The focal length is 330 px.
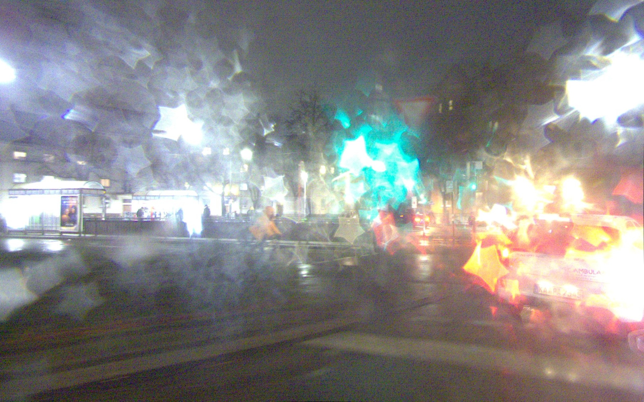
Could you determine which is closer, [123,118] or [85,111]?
[85,111]

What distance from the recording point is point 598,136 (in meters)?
29.7

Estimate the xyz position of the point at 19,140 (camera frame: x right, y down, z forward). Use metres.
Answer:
(-41.13, -8.11, 44.50)

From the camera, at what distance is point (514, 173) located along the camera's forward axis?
3385 cm

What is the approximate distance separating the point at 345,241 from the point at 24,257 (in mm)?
10896

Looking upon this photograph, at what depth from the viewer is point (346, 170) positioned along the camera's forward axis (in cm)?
3407

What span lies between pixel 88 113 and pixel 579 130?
59772mm

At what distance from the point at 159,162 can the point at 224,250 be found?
5787 cm

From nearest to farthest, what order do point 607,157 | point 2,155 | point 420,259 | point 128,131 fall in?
point 420,259 < point 607,157 < point 2,155 < point 128,131

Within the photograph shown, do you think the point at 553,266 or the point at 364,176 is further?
the point at 364,176

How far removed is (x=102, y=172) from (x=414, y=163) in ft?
191

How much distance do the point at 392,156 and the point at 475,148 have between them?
36661mm

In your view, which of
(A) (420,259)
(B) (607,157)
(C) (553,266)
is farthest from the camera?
(B) (607,157)

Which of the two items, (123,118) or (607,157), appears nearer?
(607,157)

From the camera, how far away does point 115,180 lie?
173 ft

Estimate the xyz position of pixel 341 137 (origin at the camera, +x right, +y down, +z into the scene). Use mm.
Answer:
(1574, -5804, 30360)

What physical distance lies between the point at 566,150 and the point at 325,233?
94.0 ft

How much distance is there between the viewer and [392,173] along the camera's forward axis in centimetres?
660

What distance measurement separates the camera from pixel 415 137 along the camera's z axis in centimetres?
649

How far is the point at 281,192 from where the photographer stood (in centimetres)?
5799

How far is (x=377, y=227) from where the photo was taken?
6.66 metres

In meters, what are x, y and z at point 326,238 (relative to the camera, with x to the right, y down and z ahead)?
(0.10, 1.38, 13.60)

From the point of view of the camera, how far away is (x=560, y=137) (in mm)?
30684
